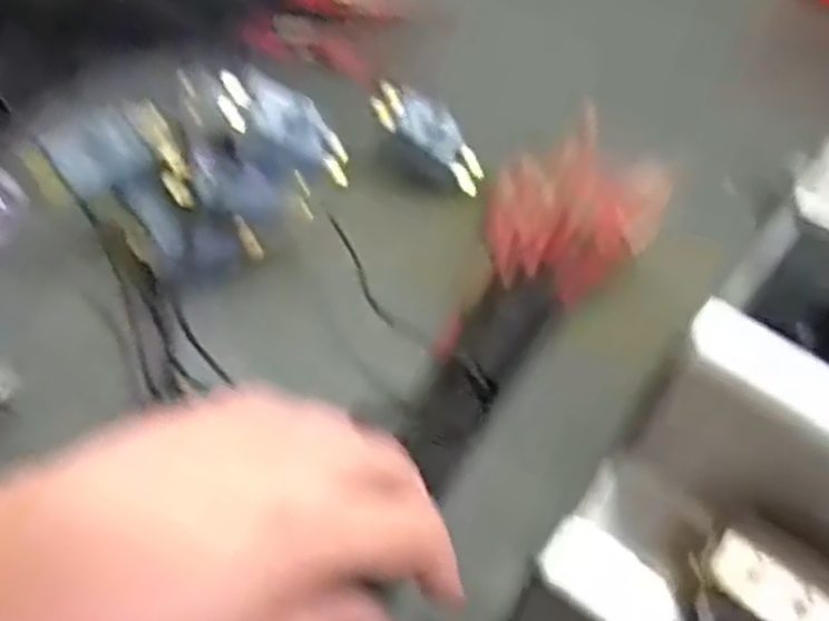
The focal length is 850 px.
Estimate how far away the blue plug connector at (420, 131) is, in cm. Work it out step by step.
Edges: (372, 110), (484, 173)
Physical size ≈ 7.1 cm
Apparent size = sqrt((484 - 372)^2 + (173 - 110)^2) = 129 px
Distance from the camera = focal length * physical size / apparent size = 850 * 7.1 / 129 = 46.8 cm
